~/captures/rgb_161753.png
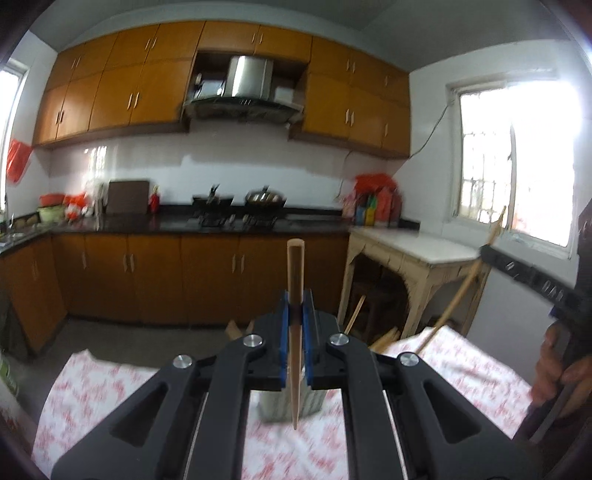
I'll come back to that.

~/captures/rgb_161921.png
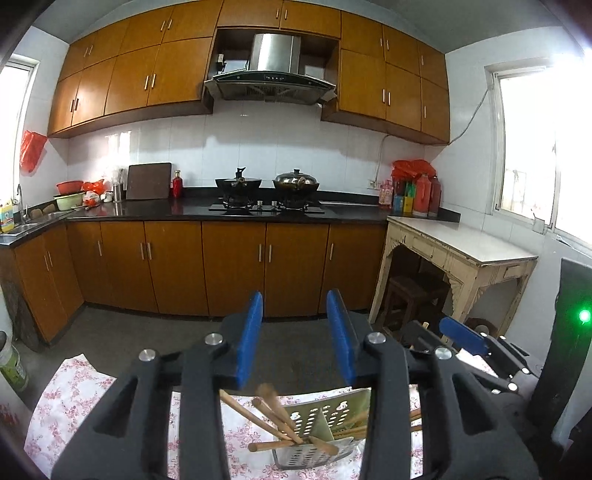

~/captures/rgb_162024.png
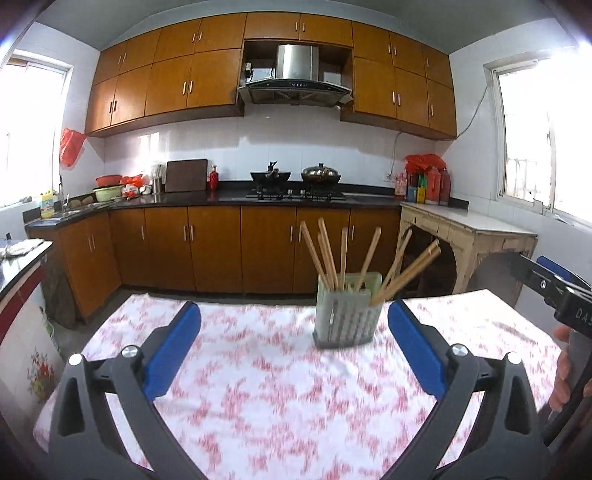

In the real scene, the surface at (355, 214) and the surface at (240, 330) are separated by 130 centimetres, point to point.
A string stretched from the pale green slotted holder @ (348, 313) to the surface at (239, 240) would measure 127 centimetres.
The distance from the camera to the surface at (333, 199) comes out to 164 centimetres.
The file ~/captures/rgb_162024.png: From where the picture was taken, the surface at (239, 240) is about 156 centimetres away.
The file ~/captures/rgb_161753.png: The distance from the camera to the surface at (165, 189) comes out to 167 centimetres.
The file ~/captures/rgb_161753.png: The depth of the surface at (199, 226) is 139 centimetres.
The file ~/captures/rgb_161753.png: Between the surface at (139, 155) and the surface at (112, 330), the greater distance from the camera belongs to the surface at (139, 155).
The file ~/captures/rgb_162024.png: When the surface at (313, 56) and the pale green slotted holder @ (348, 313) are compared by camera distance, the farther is the surface at (313, 56).
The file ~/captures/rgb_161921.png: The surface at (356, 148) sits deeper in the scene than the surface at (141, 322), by 55 centimetres.
